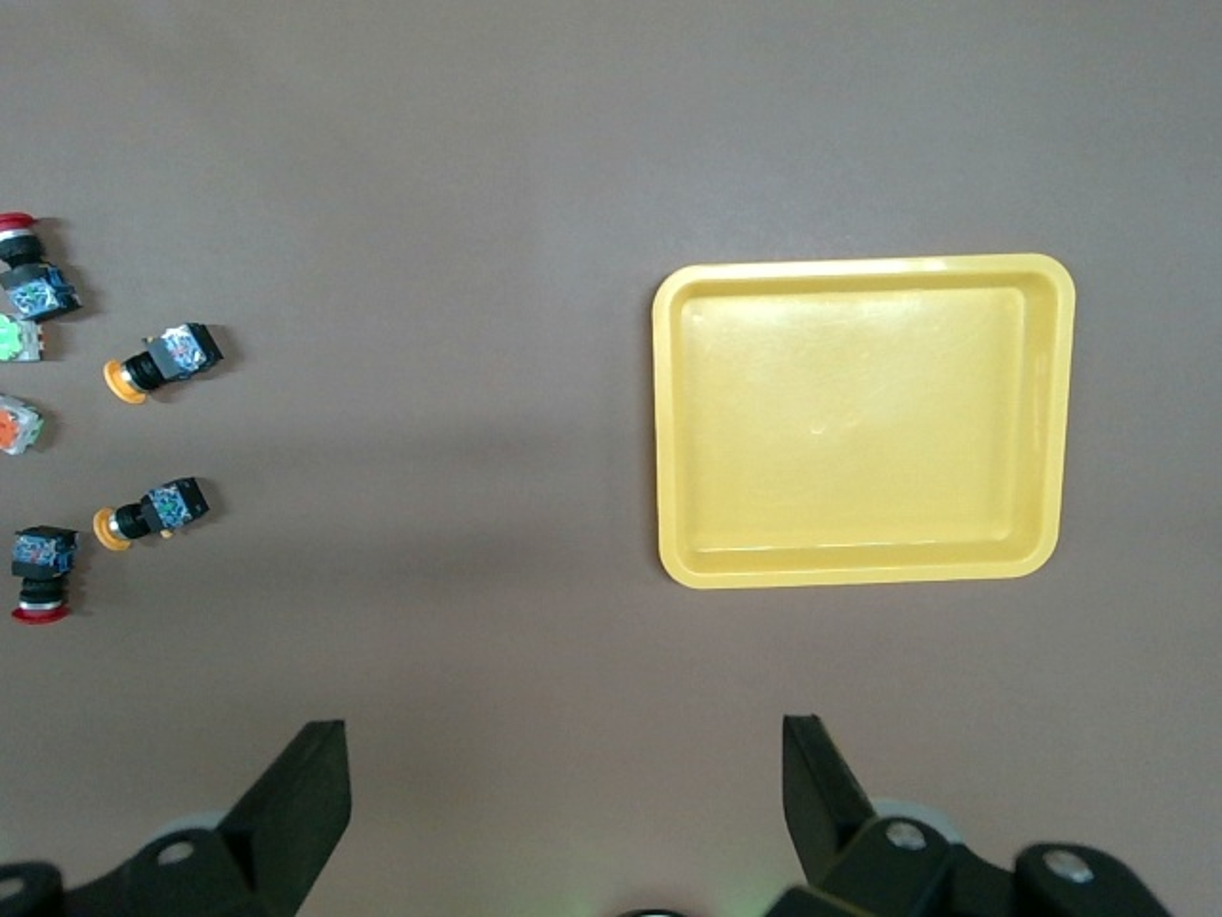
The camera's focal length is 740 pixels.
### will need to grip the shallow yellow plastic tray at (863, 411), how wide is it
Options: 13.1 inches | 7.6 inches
13.1 inches

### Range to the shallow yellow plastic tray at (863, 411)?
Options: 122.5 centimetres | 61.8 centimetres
61.8 centimetres

